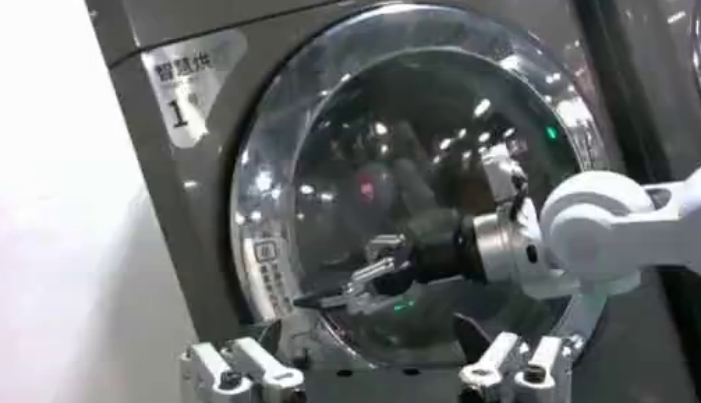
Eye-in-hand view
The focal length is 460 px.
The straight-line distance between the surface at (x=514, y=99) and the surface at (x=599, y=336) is 35.9 centimetres.
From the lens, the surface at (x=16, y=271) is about 113.7 centimetres away.
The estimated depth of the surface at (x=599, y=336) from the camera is 65.3 centimetres.
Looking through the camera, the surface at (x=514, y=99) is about 62.0 centimetres away.
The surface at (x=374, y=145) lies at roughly 60.4 centimetres from the camera.
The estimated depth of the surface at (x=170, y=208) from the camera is 53.4 centimetres.
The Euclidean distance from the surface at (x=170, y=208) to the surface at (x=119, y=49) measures 19.2 centimetres.
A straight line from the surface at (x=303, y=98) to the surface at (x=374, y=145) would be 11.7 centimetres long.
